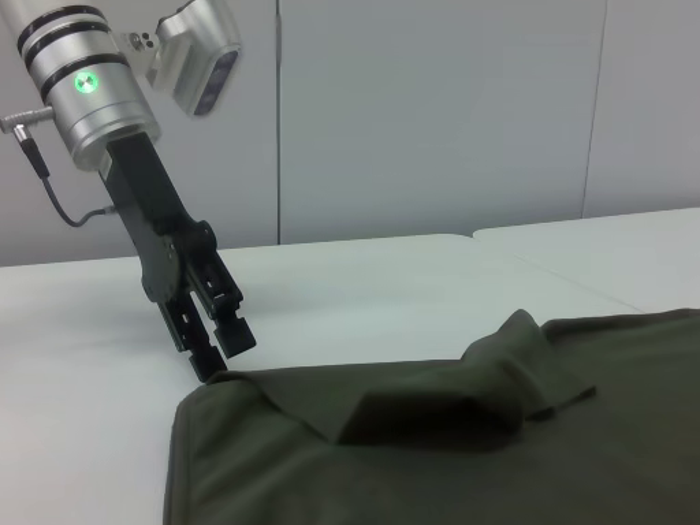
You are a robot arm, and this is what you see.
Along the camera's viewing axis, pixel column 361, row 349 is 22.8 in out.
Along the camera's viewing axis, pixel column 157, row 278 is 20.7 in out.
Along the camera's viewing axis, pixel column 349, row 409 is 18.4 in out.
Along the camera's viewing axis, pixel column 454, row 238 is 35.3 in out.
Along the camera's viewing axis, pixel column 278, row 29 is 32.7 in out.
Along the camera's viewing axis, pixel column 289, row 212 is 35.0 in out.
